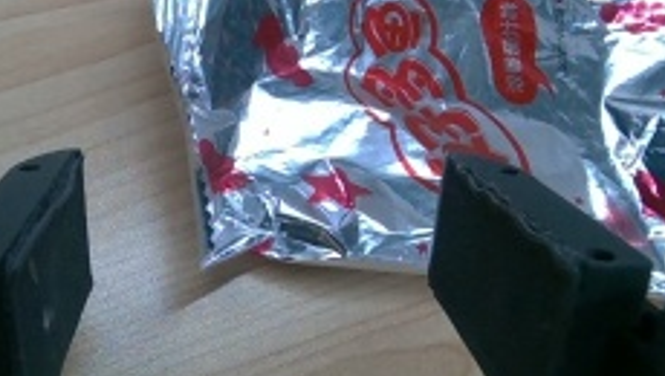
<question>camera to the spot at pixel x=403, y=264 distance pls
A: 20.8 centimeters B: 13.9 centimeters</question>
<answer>B</answer>
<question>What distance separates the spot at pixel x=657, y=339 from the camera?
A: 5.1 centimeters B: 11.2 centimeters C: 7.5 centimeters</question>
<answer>C</answer>
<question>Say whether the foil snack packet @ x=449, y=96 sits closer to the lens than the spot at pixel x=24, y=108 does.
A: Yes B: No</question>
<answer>B</answer>
